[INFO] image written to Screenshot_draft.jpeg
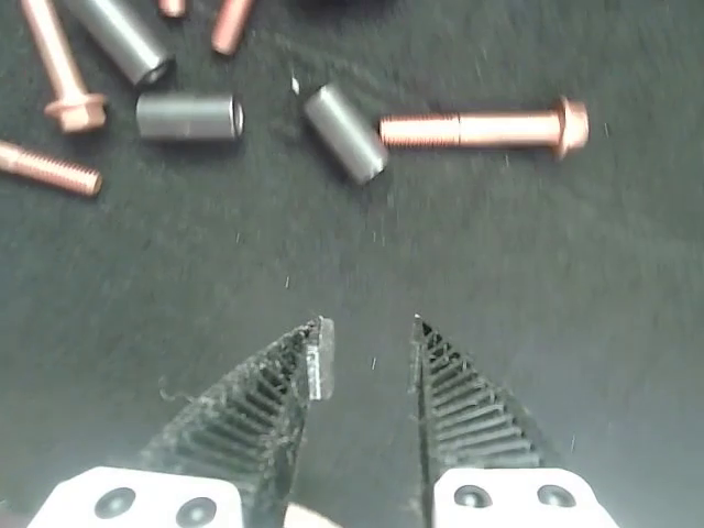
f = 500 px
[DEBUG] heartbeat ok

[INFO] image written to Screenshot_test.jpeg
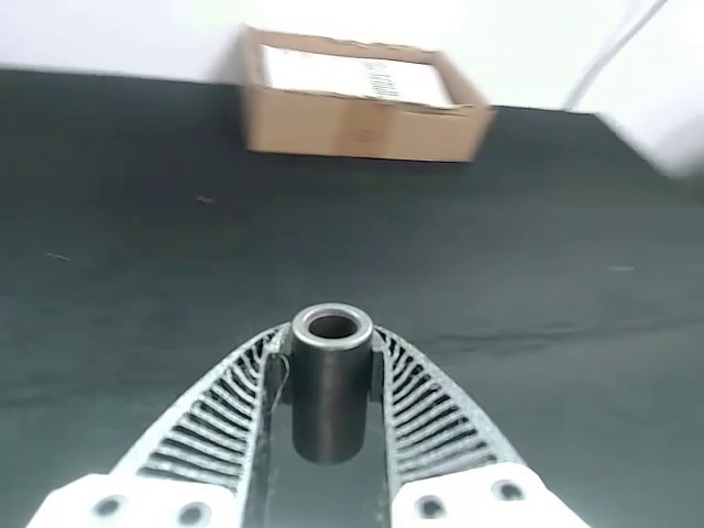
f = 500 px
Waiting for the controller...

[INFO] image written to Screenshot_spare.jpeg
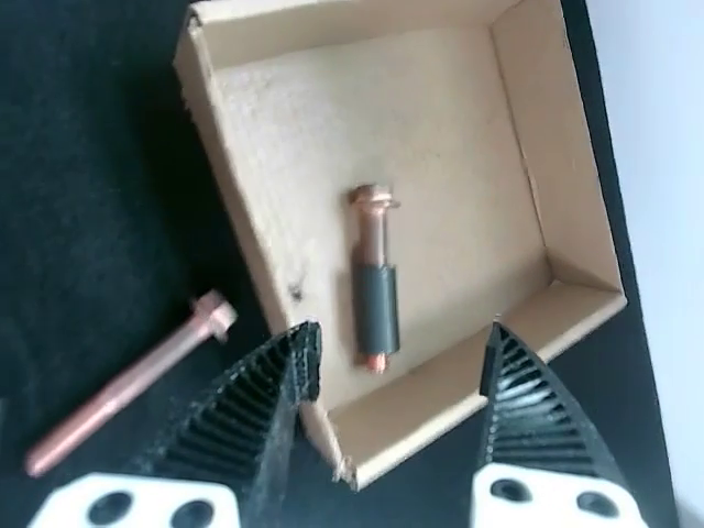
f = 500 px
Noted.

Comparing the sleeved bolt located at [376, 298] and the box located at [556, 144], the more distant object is the box.
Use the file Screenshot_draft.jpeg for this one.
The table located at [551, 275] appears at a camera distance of 21 cm.
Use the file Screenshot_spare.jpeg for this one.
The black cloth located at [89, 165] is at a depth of 18 cm.
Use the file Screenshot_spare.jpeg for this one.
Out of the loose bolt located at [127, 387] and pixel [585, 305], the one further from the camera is pixel [585, 305].
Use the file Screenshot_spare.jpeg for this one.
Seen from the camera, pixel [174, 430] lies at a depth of 9 cm.
